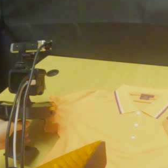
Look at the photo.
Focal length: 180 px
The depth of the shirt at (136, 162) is thirteen inches.
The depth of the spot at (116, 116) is seventeen inches.
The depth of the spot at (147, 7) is twenty inches.
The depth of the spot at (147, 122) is sixteen inches.
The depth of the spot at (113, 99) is nineteen inches.
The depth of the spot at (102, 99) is twenty inches.
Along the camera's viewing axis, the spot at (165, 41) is twenty-two inches out.
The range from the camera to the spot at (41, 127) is eighteen inches.
